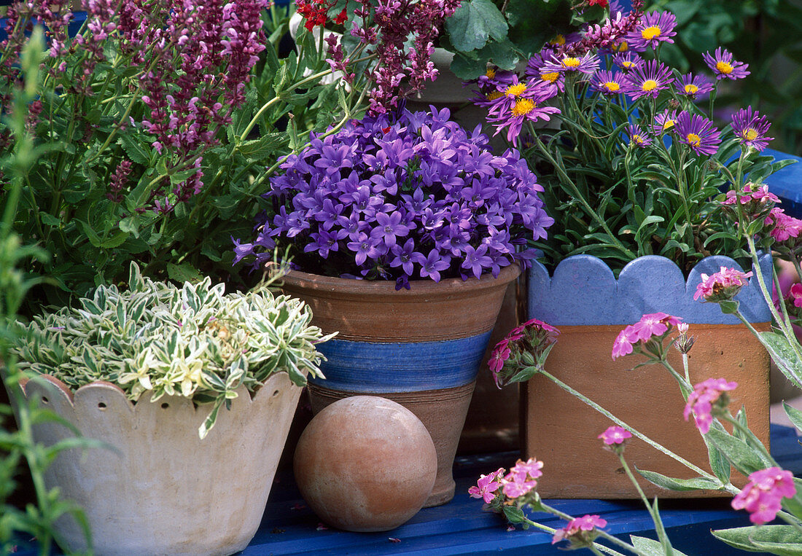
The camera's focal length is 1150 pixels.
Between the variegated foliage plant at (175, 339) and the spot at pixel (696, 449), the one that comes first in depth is the variegated foliage plant at (175, 339).
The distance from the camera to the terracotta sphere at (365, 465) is 85.1 cm.
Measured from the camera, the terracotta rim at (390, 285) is 87.7 cm away.
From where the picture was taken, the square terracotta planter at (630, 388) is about 93.2 cm away.
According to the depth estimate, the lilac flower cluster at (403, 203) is 89.2 cm from the camera.
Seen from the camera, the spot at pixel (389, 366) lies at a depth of 90.5 cm.
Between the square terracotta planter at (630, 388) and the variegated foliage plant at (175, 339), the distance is 37.2 cm.
